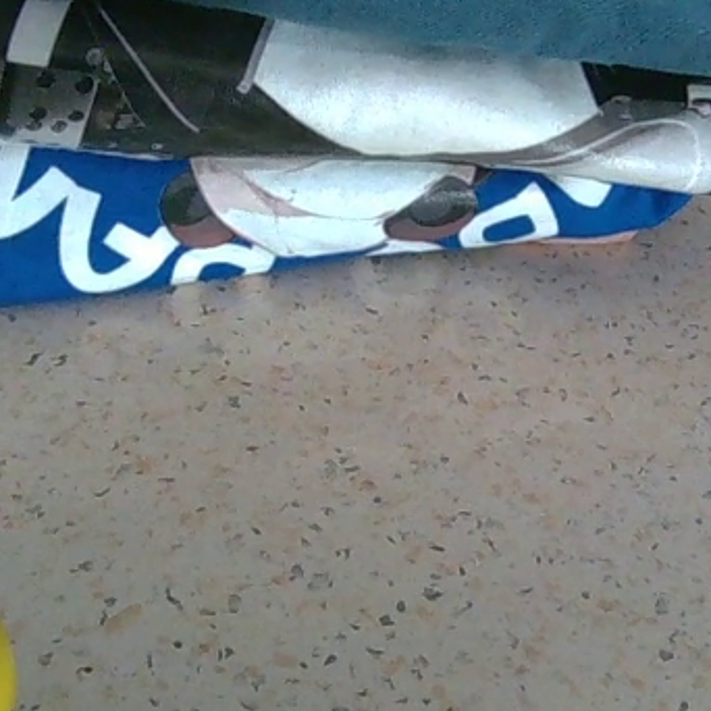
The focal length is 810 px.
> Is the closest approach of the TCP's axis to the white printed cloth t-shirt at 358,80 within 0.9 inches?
Nope.
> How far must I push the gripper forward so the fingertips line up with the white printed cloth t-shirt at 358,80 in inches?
4.6 inches.
